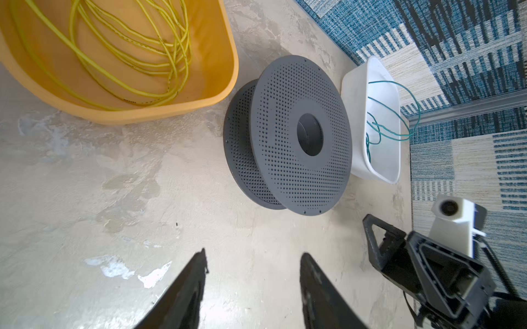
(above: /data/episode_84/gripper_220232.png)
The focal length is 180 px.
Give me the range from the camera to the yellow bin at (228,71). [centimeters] 19.6 cm
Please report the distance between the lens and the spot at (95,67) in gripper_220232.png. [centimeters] 12.4 cm
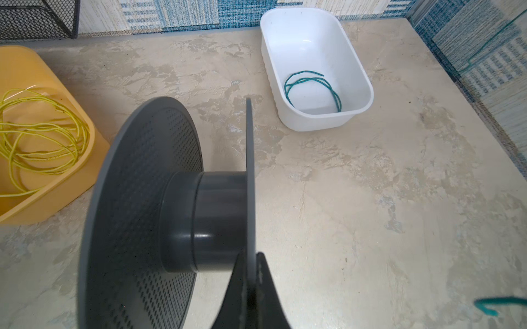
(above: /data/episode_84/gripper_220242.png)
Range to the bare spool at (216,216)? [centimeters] 11.8 cm
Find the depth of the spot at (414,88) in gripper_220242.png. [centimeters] 41.9 cm
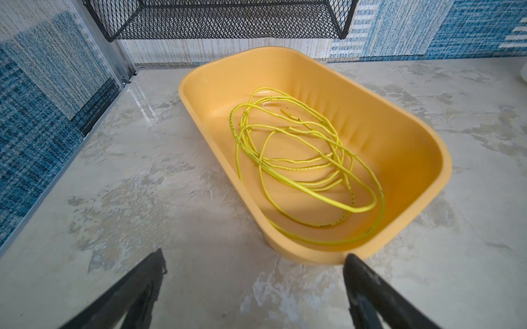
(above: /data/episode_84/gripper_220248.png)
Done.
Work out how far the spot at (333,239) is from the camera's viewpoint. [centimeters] 16.2 cm
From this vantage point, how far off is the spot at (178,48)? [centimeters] 37.5 cm
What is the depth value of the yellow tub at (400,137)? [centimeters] 16.9 cm
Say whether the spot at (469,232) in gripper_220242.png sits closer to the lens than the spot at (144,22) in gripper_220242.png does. Yes
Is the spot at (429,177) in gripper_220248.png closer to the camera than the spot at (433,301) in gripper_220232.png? Yes
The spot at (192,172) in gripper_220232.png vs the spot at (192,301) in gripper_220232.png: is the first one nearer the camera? No
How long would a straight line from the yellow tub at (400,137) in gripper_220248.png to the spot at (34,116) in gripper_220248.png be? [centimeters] 45.0 cm
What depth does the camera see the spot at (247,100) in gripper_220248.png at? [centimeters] 28.1 cm
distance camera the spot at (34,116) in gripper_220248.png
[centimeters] 25.7 cm
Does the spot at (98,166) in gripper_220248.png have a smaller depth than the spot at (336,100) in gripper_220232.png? Yes
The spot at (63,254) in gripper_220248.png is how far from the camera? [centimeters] 16.8 cm
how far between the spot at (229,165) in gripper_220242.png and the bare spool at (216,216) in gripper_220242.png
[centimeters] 19.4 cm
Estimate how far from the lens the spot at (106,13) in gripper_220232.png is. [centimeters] 18.1 cm
